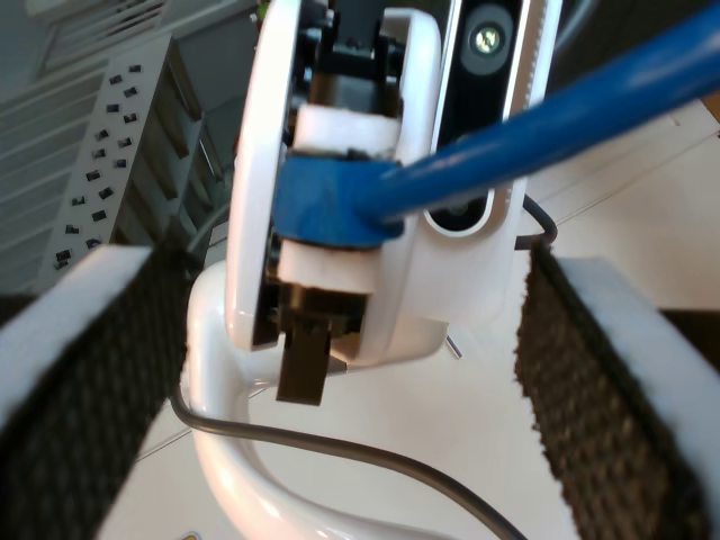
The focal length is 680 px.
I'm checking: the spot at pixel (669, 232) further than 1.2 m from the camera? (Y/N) Y
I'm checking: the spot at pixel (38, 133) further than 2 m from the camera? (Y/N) Y
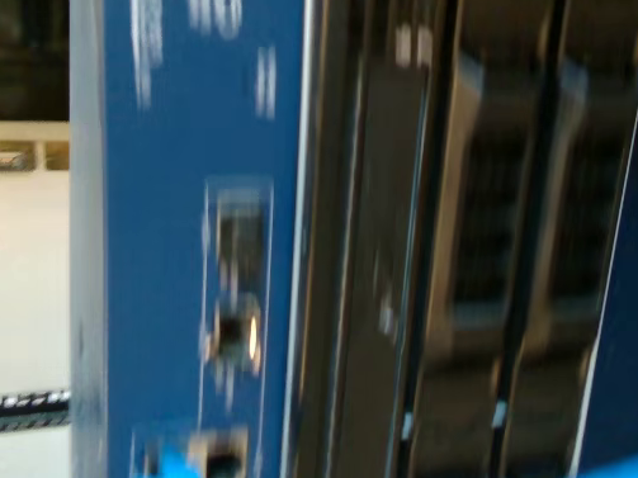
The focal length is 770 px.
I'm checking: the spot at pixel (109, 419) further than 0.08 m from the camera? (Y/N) Y
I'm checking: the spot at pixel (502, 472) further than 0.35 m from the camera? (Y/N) N
